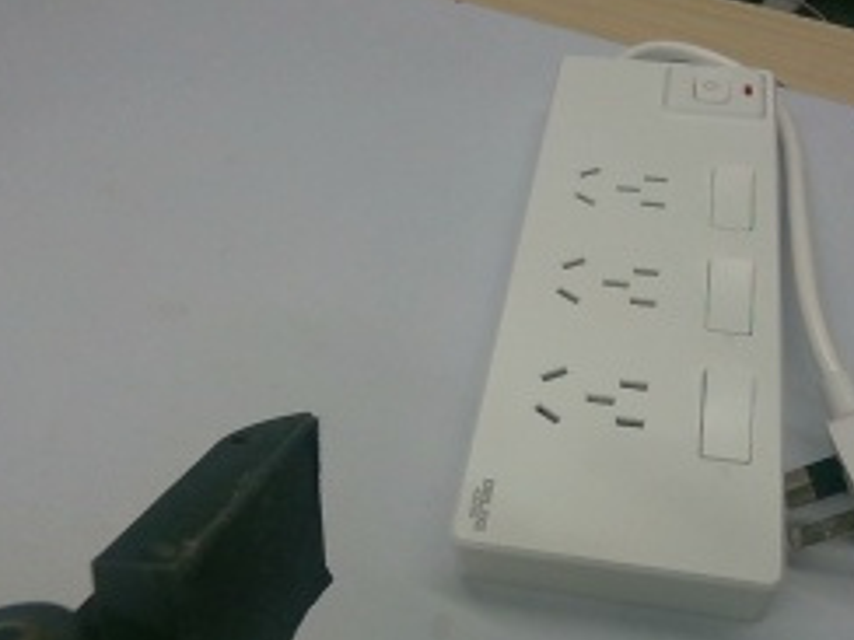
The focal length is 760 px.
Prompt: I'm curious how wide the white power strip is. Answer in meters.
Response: Approximately 0.083 meters

